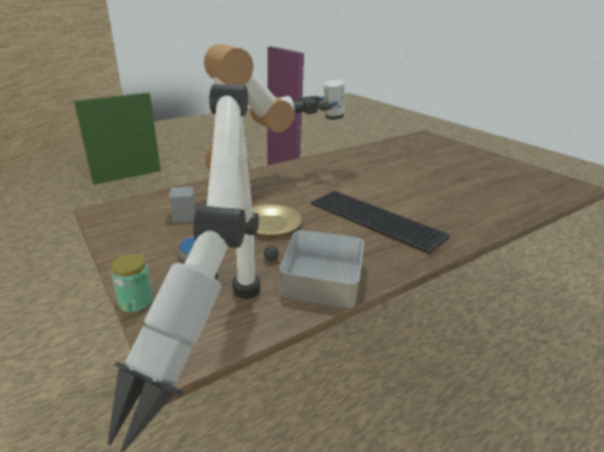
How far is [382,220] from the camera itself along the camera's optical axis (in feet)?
4.33

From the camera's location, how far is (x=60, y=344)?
1934mm

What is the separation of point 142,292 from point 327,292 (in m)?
0.42

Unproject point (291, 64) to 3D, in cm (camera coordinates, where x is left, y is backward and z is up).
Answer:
(6.2, -243.4, 95.6)

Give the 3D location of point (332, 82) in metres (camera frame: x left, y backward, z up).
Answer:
(-0.108, -1.477, 0.511)

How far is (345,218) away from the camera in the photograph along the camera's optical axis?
1346 mm

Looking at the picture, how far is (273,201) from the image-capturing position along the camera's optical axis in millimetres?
1444

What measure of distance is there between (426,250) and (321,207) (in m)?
0.38

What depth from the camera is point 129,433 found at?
43.4 cm

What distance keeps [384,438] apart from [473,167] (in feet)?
3.76

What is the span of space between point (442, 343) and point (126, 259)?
1680 millimetres

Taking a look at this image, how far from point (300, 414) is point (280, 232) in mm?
888

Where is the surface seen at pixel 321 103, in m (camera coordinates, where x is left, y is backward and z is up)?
(-0.068, -1.451, 0.428)

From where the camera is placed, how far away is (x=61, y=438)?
1535 mm

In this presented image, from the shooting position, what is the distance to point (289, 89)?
2.52 m

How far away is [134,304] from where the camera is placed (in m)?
0.91

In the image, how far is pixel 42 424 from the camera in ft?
5.17
